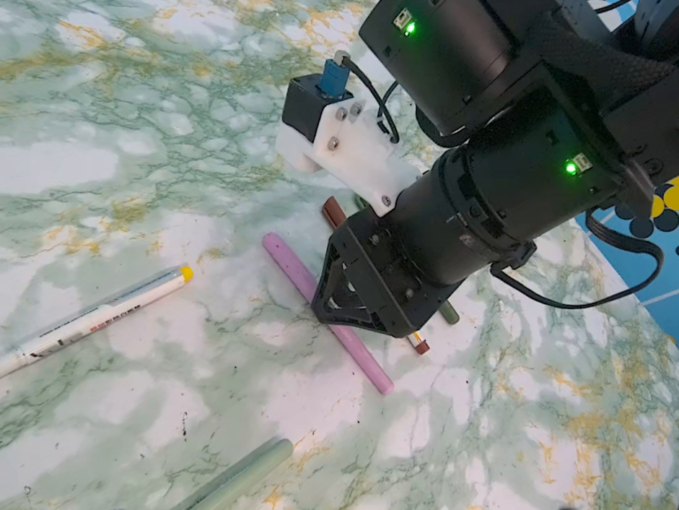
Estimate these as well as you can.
### What's the range from the camera to the pale grey-green pen at (214,500)? Use mm.
243

### Need to know the nearer one: the surface at (203,167) or the surface at (659,508).
surface at (203,167)

### What's the range from the camera to the surface at (331,124)? Use mm.
262

### Given 600 mm, is the surface at (46,334) nearer the camera than that?
yep

